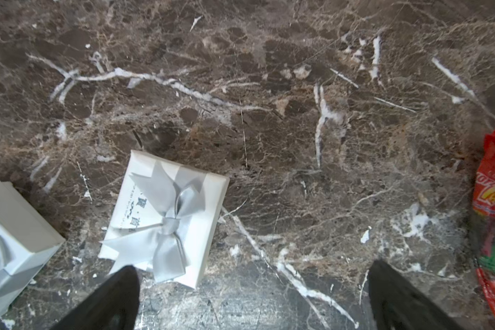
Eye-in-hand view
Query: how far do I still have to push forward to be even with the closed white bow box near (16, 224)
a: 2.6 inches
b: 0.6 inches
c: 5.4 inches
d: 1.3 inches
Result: a
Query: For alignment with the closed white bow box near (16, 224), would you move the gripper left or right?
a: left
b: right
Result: a
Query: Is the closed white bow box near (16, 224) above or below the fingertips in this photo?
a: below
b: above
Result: b
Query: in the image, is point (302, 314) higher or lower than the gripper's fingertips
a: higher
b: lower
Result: b
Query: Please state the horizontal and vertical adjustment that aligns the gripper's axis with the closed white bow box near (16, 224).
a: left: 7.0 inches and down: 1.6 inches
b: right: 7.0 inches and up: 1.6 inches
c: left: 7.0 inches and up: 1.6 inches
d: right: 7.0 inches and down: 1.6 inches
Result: a
